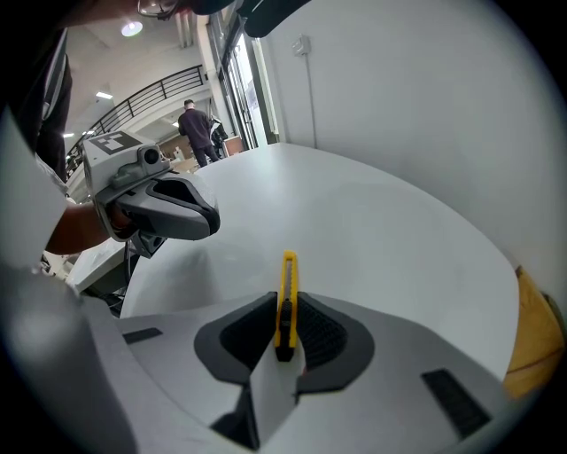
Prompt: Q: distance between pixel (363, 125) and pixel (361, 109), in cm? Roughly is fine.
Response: 6 cm

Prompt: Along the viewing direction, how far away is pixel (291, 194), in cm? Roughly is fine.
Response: 28 cm

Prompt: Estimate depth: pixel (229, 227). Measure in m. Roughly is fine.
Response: 0.23 m

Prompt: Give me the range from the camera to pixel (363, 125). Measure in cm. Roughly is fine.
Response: 36 cm

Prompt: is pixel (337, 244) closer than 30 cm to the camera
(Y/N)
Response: Y

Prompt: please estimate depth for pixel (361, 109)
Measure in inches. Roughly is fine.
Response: 13 in

